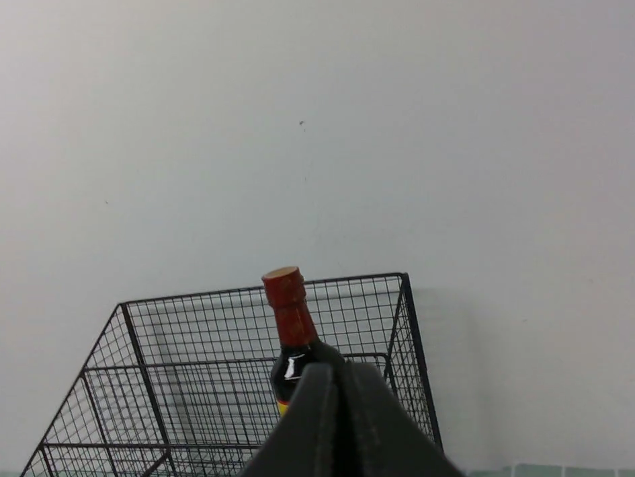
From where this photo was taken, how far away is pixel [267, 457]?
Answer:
82 millimeters.
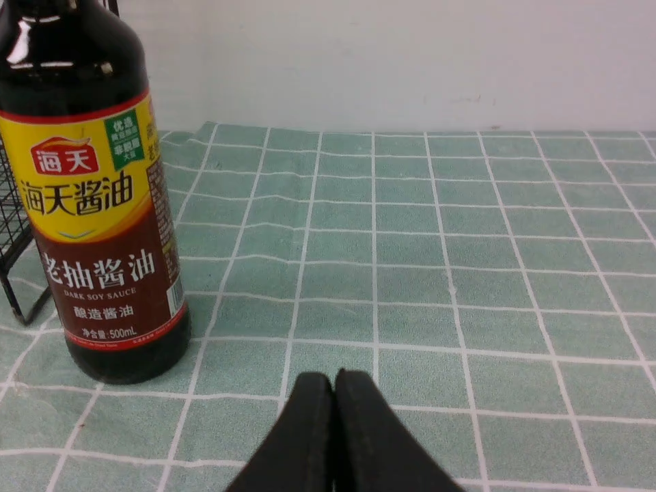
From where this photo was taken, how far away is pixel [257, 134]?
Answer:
560 millimeters.
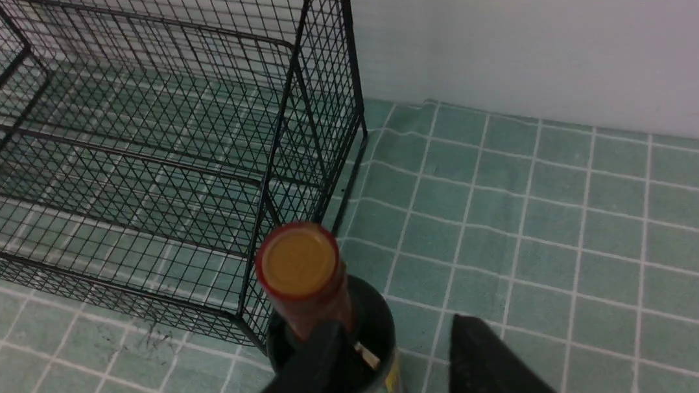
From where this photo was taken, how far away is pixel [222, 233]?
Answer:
521 millimeters.
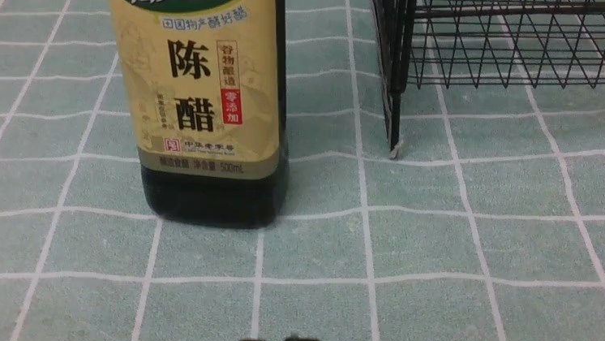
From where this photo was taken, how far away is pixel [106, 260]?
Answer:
313 millimeters.
